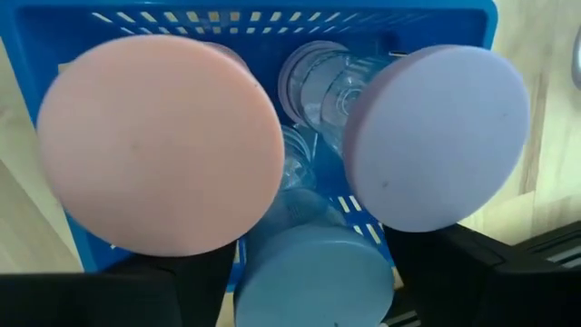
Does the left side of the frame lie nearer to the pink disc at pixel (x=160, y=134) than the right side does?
Yes.
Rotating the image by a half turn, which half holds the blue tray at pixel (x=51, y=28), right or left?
Right.
